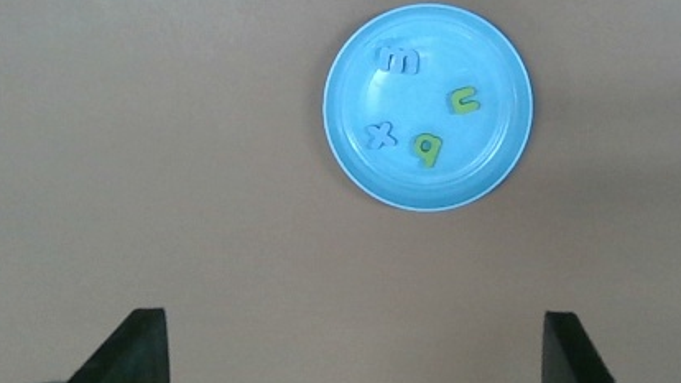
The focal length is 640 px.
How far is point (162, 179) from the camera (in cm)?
64.2
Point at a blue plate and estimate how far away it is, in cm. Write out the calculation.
Pixel: (428, 91)
Edges: (324, 107), (532, 107)
Size in pixels = 532 - 324 = 208 px
Real size ~ 19.8 cm
Depth = focal length * real size / size in pixels = 640 * 19.8 / 208 = 60.9 cm
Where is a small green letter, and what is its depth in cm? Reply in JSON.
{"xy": [428, 145], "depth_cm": 63.2}
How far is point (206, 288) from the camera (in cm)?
65.5
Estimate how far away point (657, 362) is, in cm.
66.2
